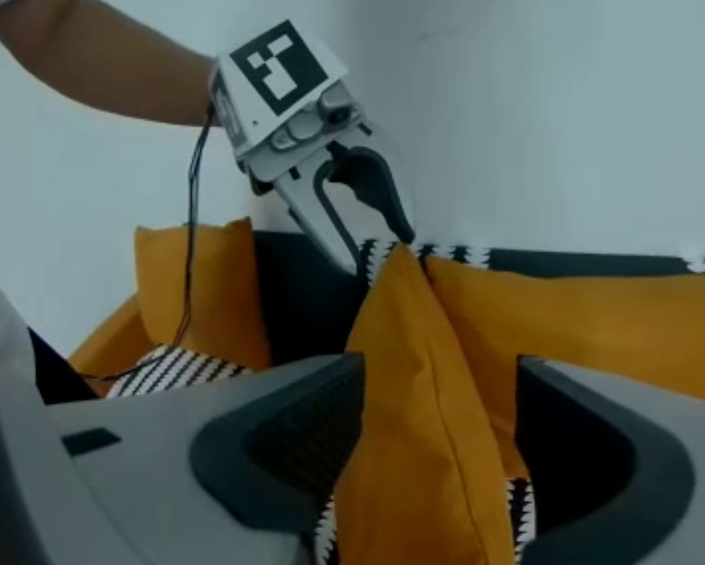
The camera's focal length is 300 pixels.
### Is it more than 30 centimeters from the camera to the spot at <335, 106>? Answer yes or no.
No

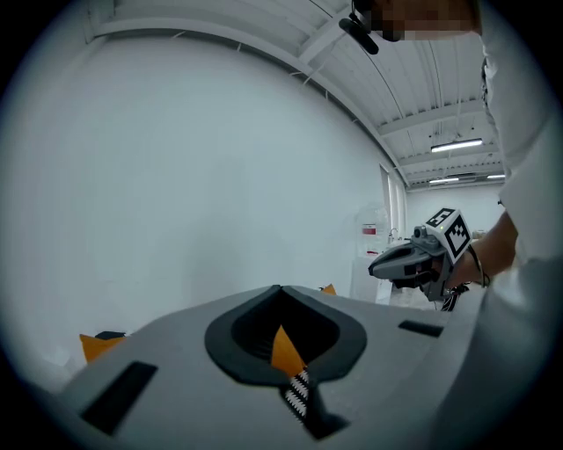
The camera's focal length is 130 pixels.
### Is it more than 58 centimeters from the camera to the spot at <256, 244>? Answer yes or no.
Yes

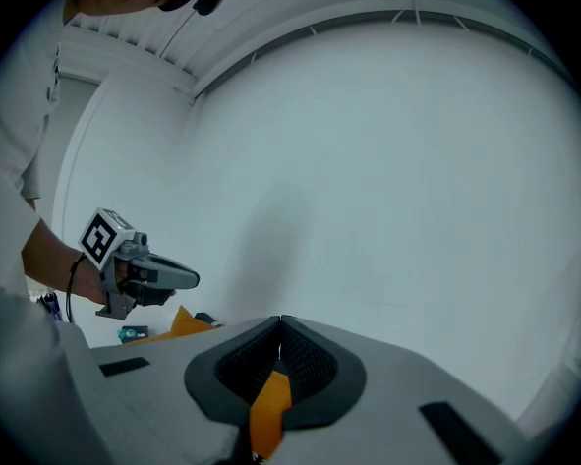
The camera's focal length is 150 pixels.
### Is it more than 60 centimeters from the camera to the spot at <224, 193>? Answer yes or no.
Yes

